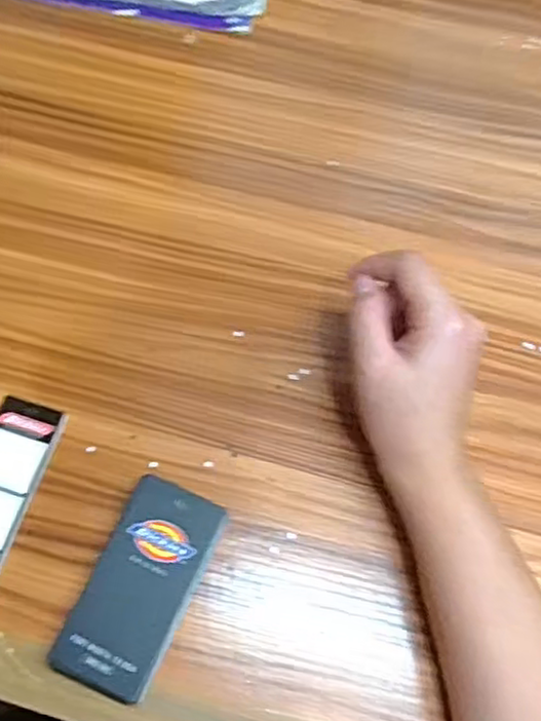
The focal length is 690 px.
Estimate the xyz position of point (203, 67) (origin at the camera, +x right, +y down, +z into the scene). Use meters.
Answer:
(-0.051, -0.211, 0.532)

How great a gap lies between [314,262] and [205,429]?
0.134 m

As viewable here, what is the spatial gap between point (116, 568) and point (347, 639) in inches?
4.96

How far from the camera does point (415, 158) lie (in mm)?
508

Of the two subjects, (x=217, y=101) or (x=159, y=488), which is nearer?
(x=159, y=488)

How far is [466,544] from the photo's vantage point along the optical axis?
0.333 m

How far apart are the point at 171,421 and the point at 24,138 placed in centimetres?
23.8

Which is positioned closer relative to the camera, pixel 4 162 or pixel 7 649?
pixel 7 649

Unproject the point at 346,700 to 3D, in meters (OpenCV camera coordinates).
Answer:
(0.038, 0.173, 0.340)

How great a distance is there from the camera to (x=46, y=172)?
478 mm

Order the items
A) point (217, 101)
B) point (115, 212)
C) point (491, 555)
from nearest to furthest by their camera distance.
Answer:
1. point (491, 555)
2. point (115, 212)
3. point (217, 101)

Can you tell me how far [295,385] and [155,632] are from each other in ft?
0.538

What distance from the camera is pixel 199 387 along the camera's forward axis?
414 millimetres

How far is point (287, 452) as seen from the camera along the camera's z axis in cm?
40.1

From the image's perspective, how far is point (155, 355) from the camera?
420 mm

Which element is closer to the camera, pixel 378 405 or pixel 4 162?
pixel 378 405

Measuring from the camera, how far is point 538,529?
393 mm

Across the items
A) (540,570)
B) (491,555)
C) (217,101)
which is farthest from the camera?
(217,101)

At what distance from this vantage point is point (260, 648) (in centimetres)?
34.8

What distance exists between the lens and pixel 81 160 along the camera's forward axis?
0.490 m

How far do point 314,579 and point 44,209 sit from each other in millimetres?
296

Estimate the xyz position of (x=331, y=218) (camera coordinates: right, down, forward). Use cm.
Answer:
(3.8, -9.2, 47.9)

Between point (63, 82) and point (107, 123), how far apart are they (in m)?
0.047
